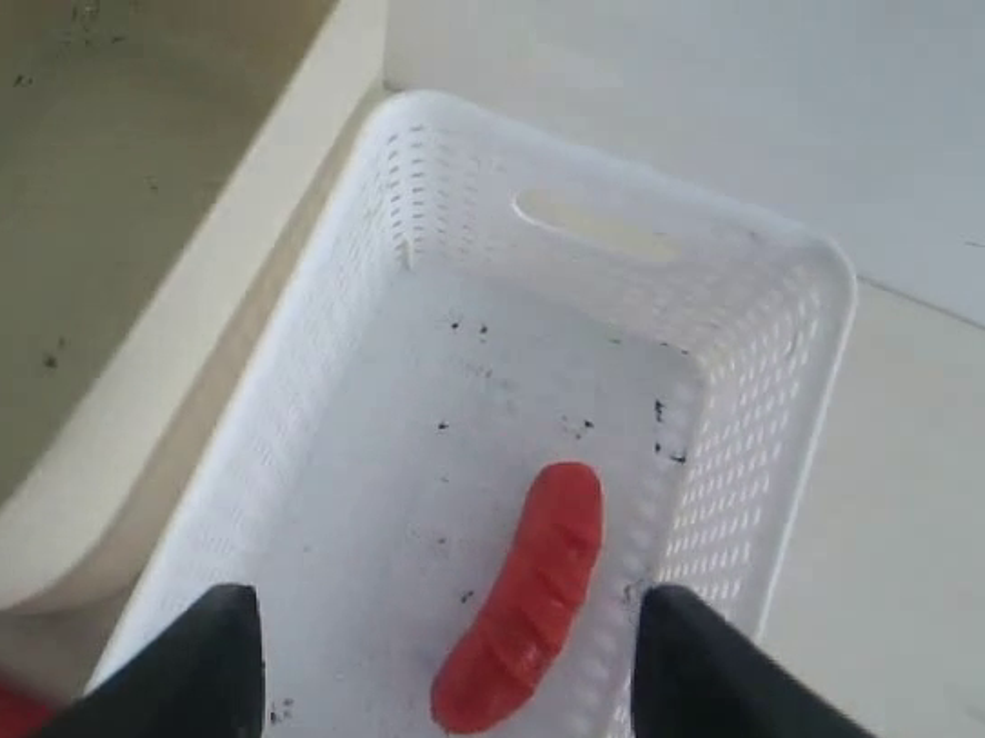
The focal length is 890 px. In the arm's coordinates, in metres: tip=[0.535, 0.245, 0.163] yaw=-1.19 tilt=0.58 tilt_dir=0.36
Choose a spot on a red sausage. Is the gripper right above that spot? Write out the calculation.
Red sausage: at (504, 655)
Spot straight below the gripper: (428, 624)
Gap right in the image ≈ 0.023 m
Gap up in the image ≈ -0.009 m
Image right, in the arm's axes = (cos(yaw), sin(yaw)) = (cos(-1.19), sin(-1.19)) = (0.372, -0.928)
Image up, in the arm's axes = (-sin(yaw), cos(yaw)) = (0.928, 0.372)
Move = gap right · image right + gap up · image up = 0.023 · (0.372, -0.928) + (-0.009) · (0.928, 0.372) = (0.000, -0.025) m
New position = tip + move = (0.535, 0.245) + (0.000, -0.025) = (0.535, 0.220) m
Distance to move = √(0.000² + (-0.025)²) = 0.025 m
Lined up (within 0.02 m)? 0.025 ≥ 0.02, so no
